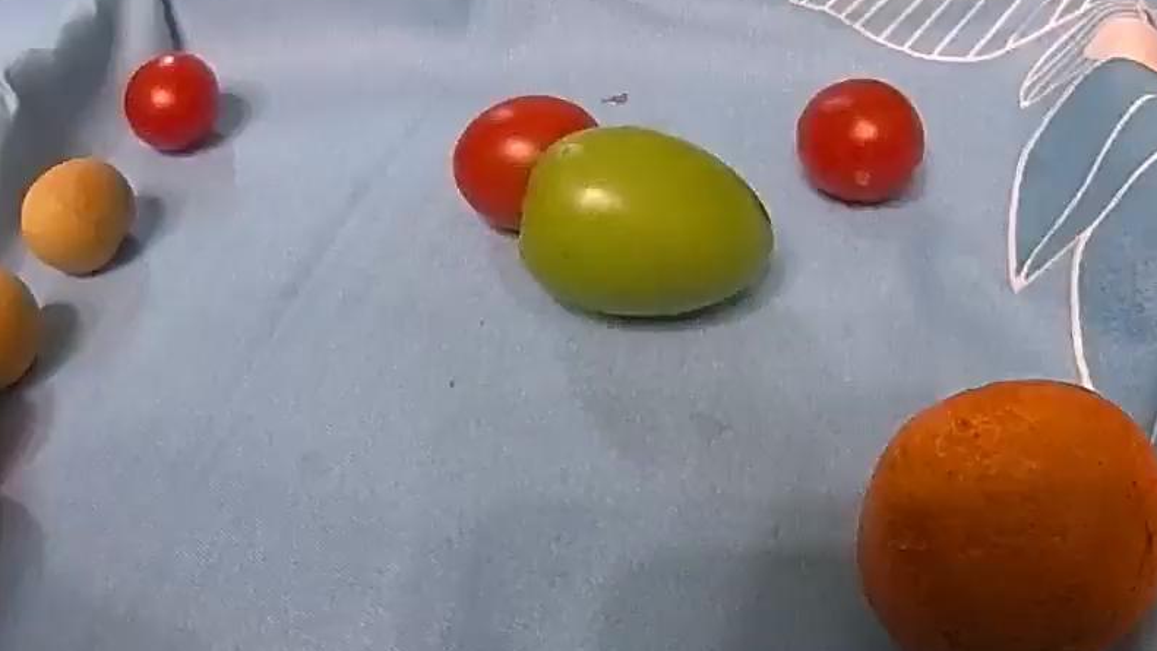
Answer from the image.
If the orange @ (1015, 525) and the green fruit @ (634, 221) were slid sideways until both sat on one line of sight from the camera, which would block the view of the other, the orange @ (1015, 525) or the green fruit @ (634, 221)?
The orange.
To make 'the orange @ (1015, 525) is ___ the camera than the green fruit @ (634, 221)' true, which would you put in the blank, farther from or closer to?
Closer to.
After trading the spots of the green fruit @ (634, 221) and the orange @ (1015, 525), which way would the green fruit @ (634, 221) have moved in the picture, right or left?
Right.
Shifting the green fruit @ (634, 221) which way, left or right in the camera view, would widen the horizontal gap between it and the orange @ (1015, 525)?
Left.
